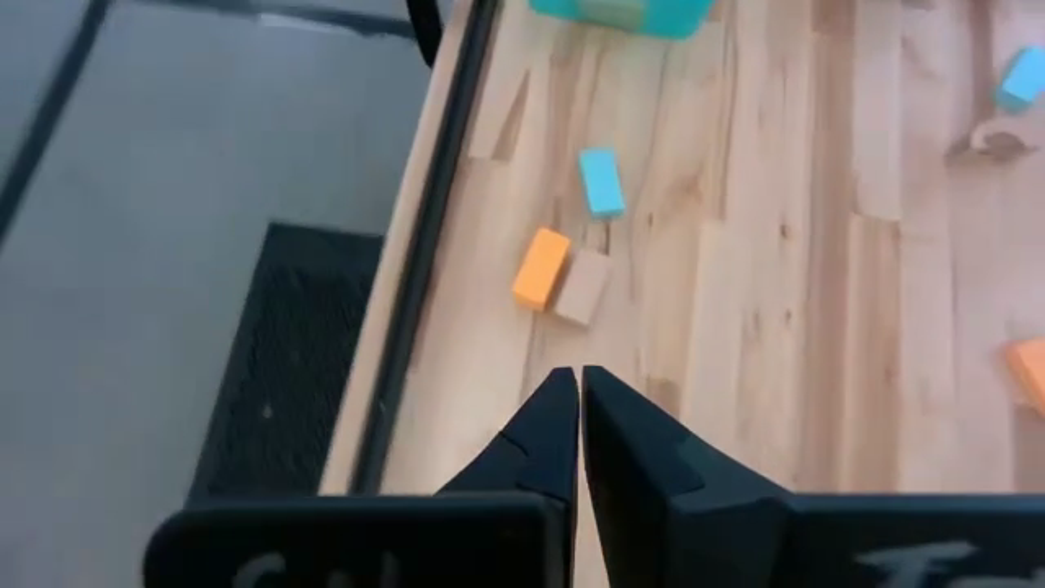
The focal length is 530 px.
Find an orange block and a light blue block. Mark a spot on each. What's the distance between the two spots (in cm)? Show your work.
Orange block: at (1021, 360), depth ≈ 42.0 cm
Light blue block: at (600, 177), depth ≈ 47.2 cm
Difference in the image plane ≈ 36.7 cm
Depth difference = 47.2 - 42.0 = 5.2 cm
Total distance = √(difference in the image plane² + depth difference²) = √(36.7² + 5.2²) = 37.1 cm
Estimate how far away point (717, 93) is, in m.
0.51
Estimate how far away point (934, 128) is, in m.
0.49
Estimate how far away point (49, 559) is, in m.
1.19
